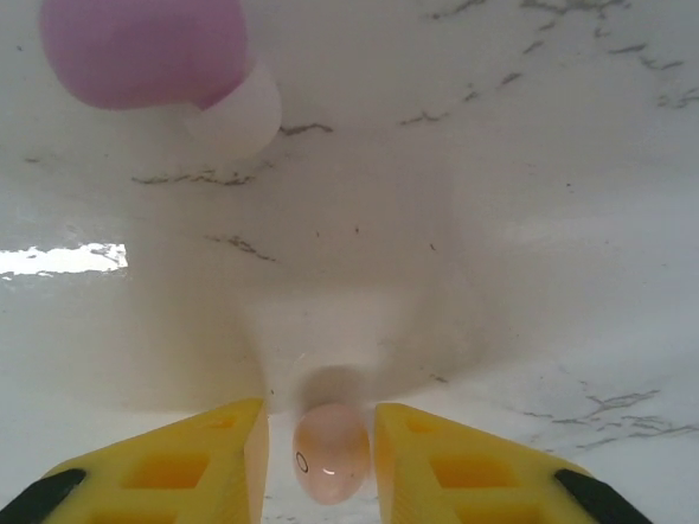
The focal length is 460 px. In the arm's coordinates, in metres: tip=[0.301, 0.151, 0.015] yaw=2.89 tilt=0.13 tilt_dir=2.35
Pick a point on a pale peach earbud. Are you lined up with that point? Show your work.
Pale peach earbud: pixel (332, 455)
Where the gripper would land: (326, 415)
Gap right in the image: about 0.001 m
Gap up in the image: about -0.004 m
Image right, in the arm's axes = (cos(yaw), sin(yaw)) = (cos(2.89), sin(2.89)) = (-0.969, 0.249)
Image up, in the arm's axes = (-sin(yaw), cos(yaw)) = (-0.249, -0.969)
Move = gap right * image right + gap up * image up = 0.001 * (-0.969, 0.249) + (-0.004) * (-0.249, -0.969) = (0.000, 0.004) m
Goal = tip + move = (0.301, 0.151) + (0.000, 0.004) = (0.301, 0.155) m
Distance to move = sqrt(0.000^2 + 0.004^2) = 0.004 m
Lined up (within 0.02 m)? 0.004 < 0.02, so yes
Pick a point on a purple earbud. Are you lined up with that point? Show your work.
Purple earbud: pixel (148, 38)
Where the gripper would land: (326, 415)
Gap right in the image: about -0.017 m
Gap up in the image: about 0.072 m
Image right, in the arm's axes = (cos(yaw), sin(yaw)) = (cos(2.89), sin(2.89)) = (-0.969, 0.249)
Image up, in the arm's axes = (-sin(yaw), cos(yaw)) = (-0.249, -0.969)
Move = gap right * image right + gap up * image up = -0.017 * (-0.969, 0.249) + 0.072 * (-0.249, -0.969) = (-0.001, -0.074) m
Goal = tip + move = (0.301, 0.151) + (-0.001, -0.074) = (0.300, 0.077) m
Distance to move = sqrt((-0.001)^2 + (-0.074)^2) = 0.074 m
Lined up (within 0.02 m)? 0.074 >= 0.02, so no
